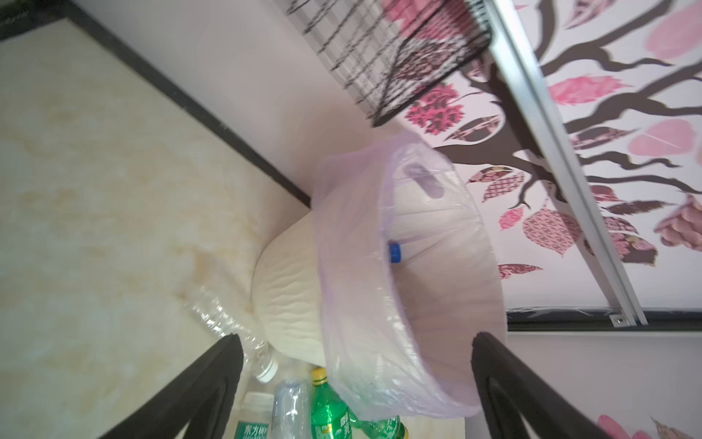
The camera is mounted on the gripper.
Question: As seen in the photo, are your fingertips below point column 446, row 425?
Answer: no

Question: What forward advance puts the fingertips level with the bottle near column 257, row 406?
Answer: approx. 122 millimeters

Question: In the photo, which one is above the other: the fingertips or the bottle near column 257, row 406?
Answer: the fingertips

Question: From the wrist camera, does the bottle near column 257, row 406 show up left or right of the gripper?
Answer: left

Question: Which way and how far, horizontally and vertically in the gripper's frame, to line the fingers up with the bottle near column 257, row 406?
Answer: 129 millimeters left, 279 millimeters down

